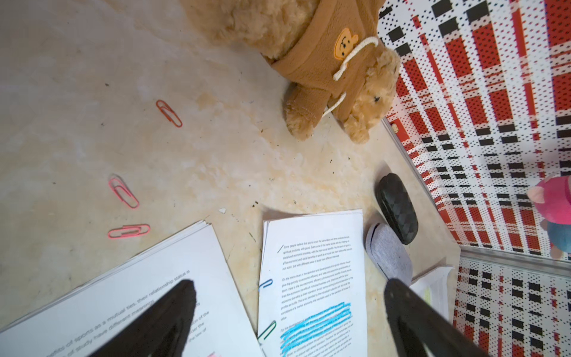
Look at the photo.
### what vertical direction in the picture gets the gripper away from the green paperclip at (267, 330), down or up?
up

### Seen in this image, does the green paperclip at (267, 330) lie right or left of the gripper?
left

### Is 3 centimeters of forward travel too little to carry the fingertips to the point where they line up with the green paperclip at (267, 330)? (Y/N)
Y

### If the gripper stays put, does the blue paperclip at (265, 283) need to shift left to align with it? (Y/N)
N

### Would a 4 centimeters advance of the gripper leave its fingertips short of the spot where they're even with the blue paperclip at (265, 283)? (Y/N)
Y

